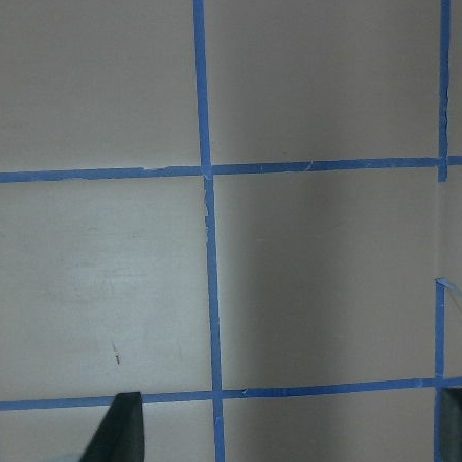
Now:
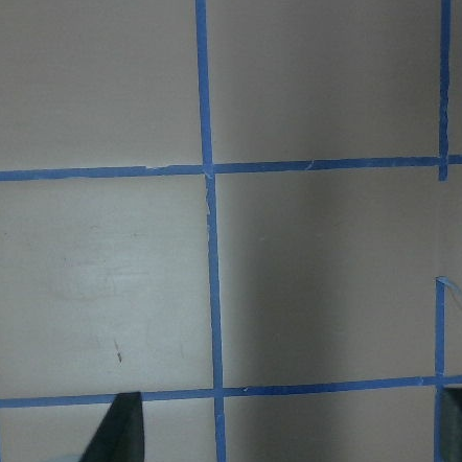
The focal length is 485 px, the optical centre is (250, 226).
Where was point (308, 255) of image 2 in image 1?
[307, 257]
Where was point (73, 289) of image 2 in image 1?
[71, 290]
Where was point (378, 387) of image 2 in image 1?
[378, 389]
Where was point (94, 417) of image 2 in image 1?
[93, 419]
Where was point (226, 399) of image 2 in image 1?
[225, 401]
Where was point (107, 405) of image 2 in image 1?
[106, 406]
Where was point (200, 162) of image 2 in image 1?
[198, 163]
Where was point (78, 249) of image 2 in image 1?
[76, 251]
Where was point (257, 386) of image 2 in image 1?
[256, 388]
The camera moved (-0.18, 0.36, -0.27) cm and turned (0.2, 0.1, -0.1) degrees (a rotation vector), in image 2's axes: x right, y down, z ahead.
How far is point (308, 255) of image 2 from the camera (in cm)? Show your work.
Match in image 1: (307, 257)
Lens distortion: small
Without the rotation = (307, 257) rotated by (-0.2, -0.1, 0.1) degrees = (306, 259)
Disparity in y = 259 − 255 = 4 px, too small to triangulate
Depth ≈ 50.5 cm
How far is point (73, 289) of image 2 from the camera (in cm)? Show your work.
Match in image 1: (71, 290)
Lens distortion: small
Without the rotation = (71, 290) rotated by (-0.2, -0.1, 0.1) degrees = (70, 291)
Disparity in x = 70 − 73 = -3 px, too small to triangulate
Depth ≈ 49.9 cm
